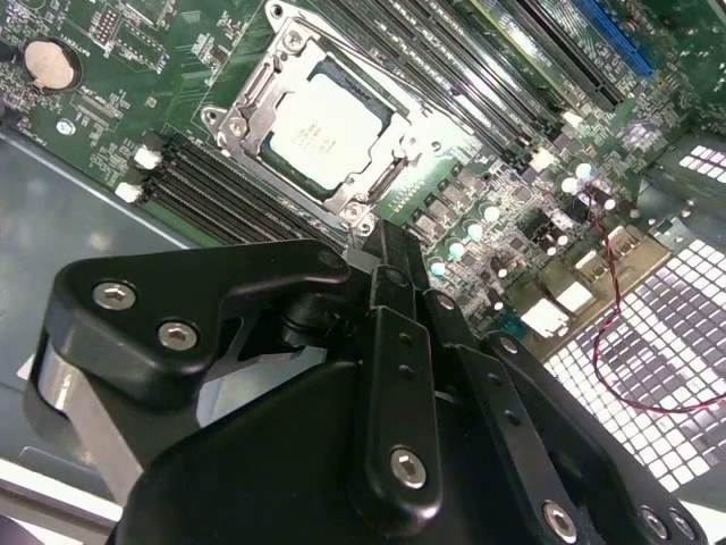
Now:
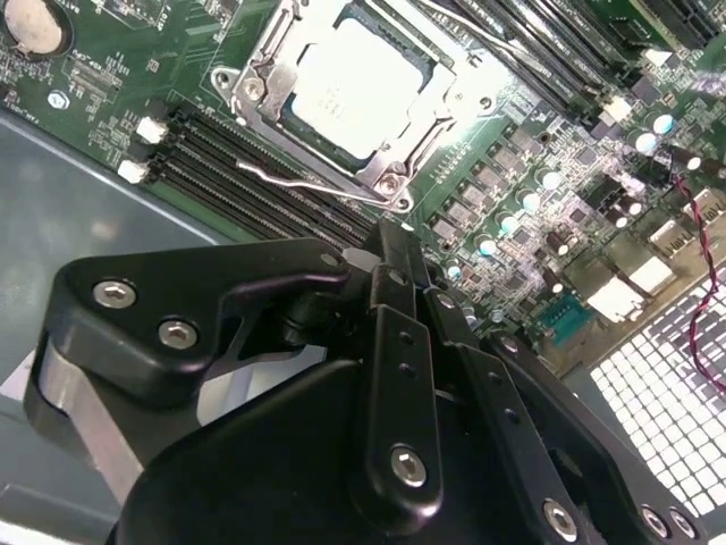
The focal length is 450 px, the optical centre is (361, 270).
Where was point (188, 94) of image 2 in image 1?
[180, 128]
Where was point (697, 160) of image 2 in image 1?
[612, 202]
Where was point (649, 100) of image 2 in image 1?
[573, 150]
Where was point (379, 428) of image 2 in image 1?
on the gripper
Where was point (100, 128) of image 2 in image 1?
[101, 153]
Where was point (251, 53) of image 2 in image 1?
[236, 97]
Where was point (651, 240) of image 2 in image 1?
[577, 267]
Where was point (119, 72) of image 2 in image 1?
[121, 106]
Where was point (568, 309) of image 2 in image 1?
[509, 324]
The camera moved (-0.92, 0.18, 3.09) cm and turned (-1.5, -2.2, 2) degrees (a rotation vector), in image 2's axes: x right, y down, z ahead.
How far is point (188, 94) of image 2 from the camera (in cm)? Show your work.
In image 1: (180, 128)
Lens distortion: small
Corrected for the turn = (180, 128) rotated by (1.5, 2.2, -2) degrees = (193, 123)
Shift in y = 123 − 94 = 29 px
Pixels from centre = 123 − 270 = -147 px
Depth = (focal length × move down − pixels from centre × move ahead) / shift = (450 × 0.18 − (-147) × 3.09) / 29 = (81 − (-454.23)) / 29 = 535.23 / 29 = 18.5 cm
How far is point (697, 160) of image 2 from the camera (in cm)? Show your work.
In image 1: (612, 202)
Lens distortion: small
Corrected for the turn = (612, 202) rotated by (1.5, 2.2, -2) degrees = (634, 179)
Shift in x = 634 − 697 = -63 px
Pixels from centre = 634 − 361 = 273 px
Depth = (focal length × move right − pixels from centre × move ahead) / shift = (450 × (-0.92) − 273 × 3.09) / (-63) = (-414 − 843.57) / (-63) = -1257.57 / (-63) = 20.0 cm
